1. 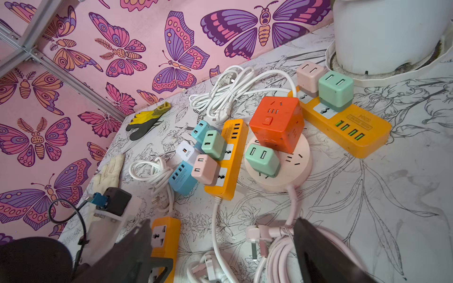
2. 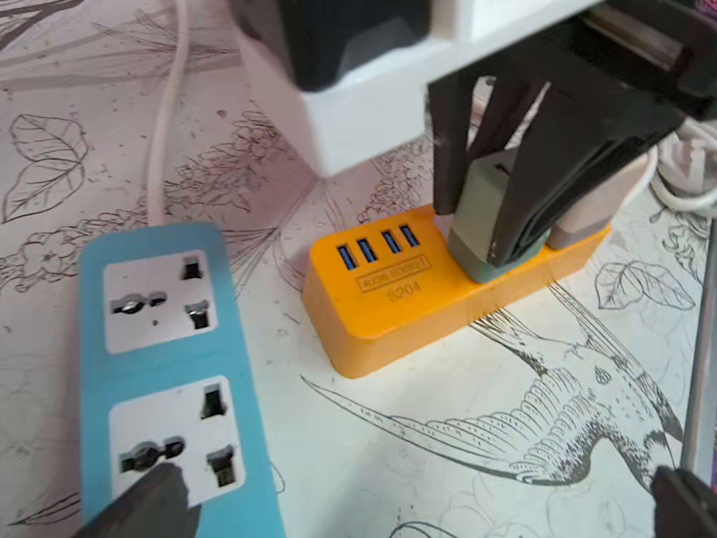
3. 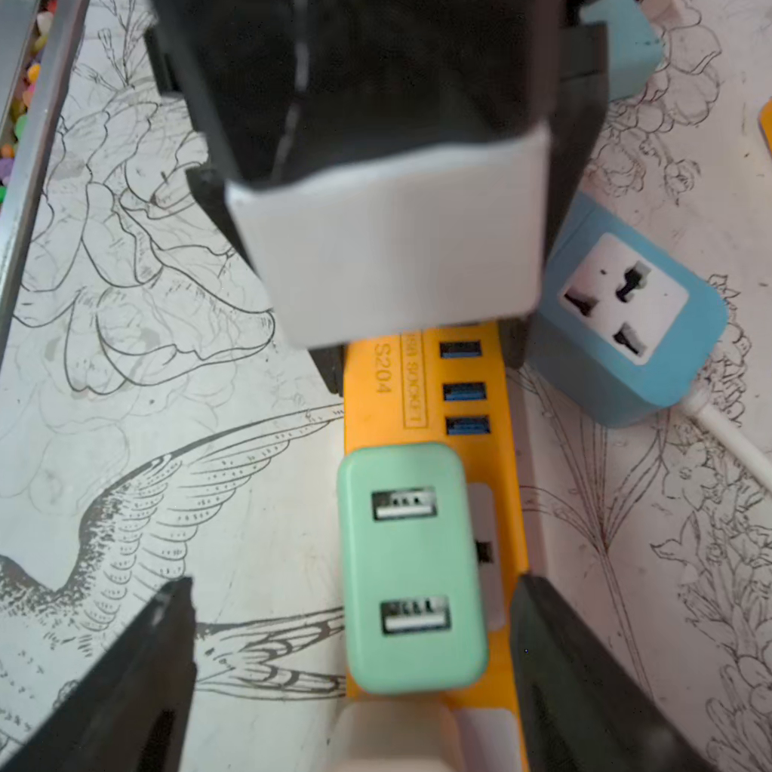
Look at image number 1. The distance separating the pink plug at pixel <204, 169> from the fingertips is 18.0 cm.
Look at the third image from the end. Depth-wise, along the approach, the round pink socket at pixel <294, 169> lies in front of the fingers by 13.3 cm.
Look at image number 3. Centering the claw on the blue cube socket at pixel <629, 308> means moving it 8.8 cm to the right and 1.8 cm up.
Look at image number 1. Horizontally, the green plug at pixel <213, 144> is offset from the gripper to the left.
